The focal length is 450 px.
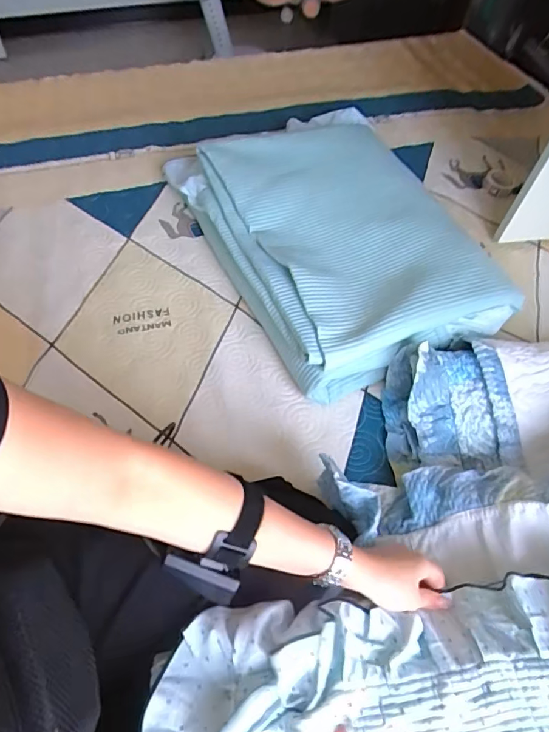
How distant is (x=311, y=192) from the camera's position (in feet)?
2.599

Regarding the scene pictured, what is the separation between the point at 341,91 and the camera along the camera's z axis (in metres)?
1.130

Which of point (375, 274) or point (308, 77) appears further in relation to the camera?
point (308, 77)

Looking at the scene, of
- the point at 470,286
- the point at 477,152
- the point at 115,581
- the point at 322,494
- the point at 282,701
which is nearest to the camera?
the point at 282,701

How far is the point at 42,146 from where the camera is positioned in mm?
993

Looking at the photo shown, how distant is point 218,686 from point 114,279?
64.5 centimetres

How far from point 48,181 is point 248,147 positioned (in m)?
0.433

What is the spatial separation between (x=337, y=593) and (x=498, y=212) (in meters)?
0.792

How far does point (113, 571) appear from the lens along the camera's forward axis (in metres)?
0.398

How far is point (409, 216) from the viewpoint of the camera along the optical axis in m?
0.759

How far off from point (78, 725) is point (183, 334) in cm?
51.9

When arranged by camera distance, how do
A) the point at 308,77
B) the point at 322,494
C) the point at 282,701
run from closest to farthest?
the point at 282,701 → the point at 322,494 → the point at 308,77

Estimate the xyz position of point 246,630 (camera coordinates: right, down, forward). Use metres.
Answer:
(-0.023, 0.224, 0.379)

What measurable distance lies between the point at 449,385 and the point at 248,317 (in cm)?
33.5

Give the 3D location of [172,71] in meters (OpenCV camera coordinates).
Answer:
(-0.252, -0.730, 1.112)

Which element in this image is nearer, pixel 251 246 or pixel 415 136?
pixel 251 246

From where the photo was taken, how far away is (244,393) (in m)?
0.678

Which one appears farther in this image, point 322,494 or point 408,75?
point 408,75

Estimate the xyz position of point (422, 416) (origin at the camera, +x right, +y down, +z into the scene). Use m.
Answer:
(0.199, 0.068, 0.600)

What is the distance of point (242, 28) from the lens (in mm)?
2170

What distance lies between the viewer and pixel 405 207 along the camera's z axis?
2.534 feet

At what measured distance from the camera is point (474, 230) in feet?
2.791

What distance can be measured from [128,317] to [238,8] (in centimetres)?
218.4
